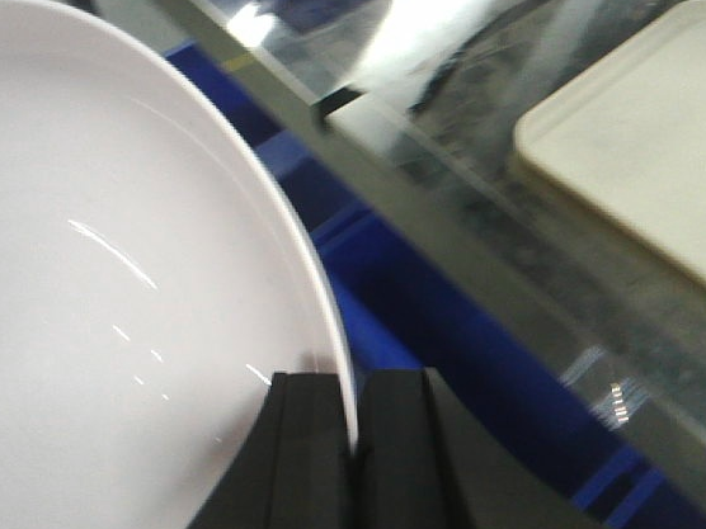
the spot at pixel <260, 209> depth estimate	14 cm
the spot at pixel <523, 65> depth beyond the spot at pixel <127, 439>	35 cm
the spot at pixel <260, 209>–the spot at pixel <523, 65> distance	44 cm
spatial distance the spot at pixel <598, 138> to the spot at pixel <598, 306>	15 cm
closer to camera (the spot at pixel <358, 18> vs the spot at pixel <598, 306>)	the spot at pixel <598, 306>
